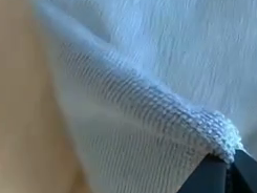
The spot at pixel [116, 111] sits 6.0 in from the camera.
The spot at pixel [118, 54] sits 7.2 in from the camera.
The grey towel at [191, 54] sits 7.9 in from the camera.
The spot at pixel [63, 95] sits 7.1 in from the camera.
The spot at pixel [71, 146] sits 7.4 in from the camera.
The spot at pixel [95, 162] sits 6.8 in from the camera.
